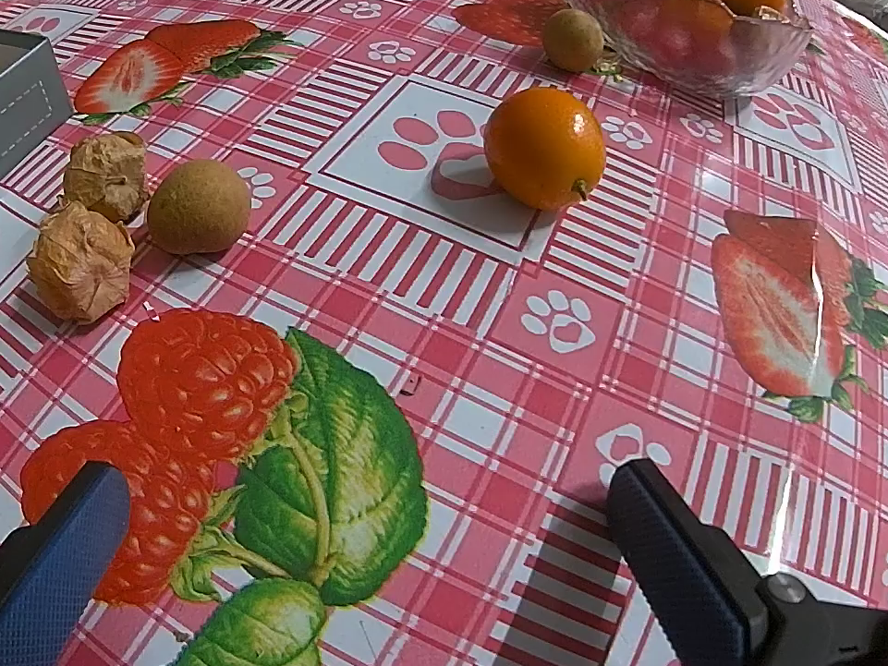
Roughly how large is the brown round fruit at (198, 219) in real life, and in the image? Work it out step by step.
Actual size ≈ 2.4 cm
Endpoints: (198, 160), (198, 254)
Size in the image = 254 - 160 = 94 px
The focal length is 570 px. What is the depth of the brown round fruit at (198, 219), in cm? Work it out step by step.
Depth = focal length × actual size / size in the image = 570 × 2.4 / 94 = 14.6 cm
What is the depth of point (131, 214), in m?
0.15
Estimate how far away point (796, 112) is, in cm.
20.4
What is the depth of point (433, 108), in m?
0.19
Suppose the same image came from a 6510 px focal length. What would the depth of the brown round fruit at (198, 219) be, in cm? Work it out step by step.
Depth = focal length × actual size / size in the image = 6510 × 2.4 / 94 = 166.2 cm
